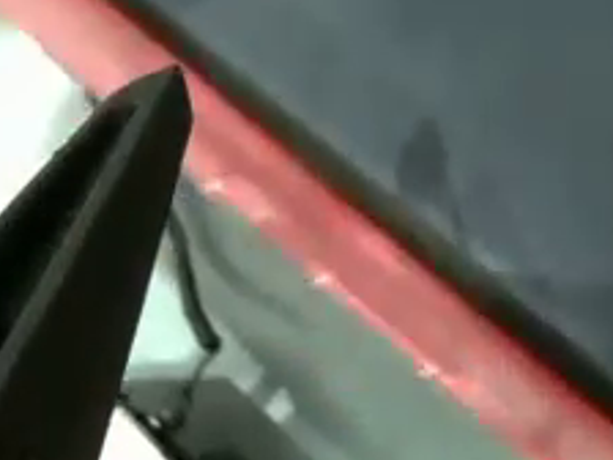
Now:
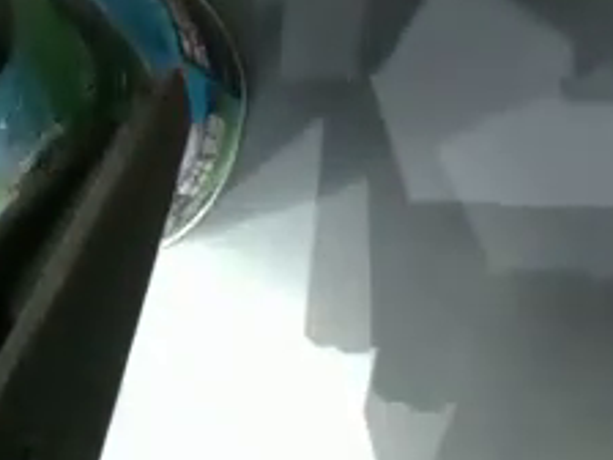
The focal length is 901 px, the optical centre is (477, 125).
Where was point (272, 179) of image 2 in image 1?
out of view
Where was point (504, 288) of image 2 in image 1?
out of view
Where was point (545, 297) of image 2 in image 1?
out of view
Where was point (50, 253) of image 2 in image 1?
on the gripper
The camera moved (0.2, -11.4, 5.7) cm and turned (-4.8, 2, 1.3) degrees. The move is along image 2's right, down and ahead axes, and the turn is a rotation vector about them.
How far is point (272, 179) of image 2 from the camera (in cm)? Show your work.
Same point in image 1: out of view, so can't triangulate
Estimated depth ≈ 21.5 cm
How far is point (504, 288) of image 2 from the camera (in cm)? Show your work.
Same point in image 1: out of view, so can't triangulate
Estimated depth ≈ 21.2 cm
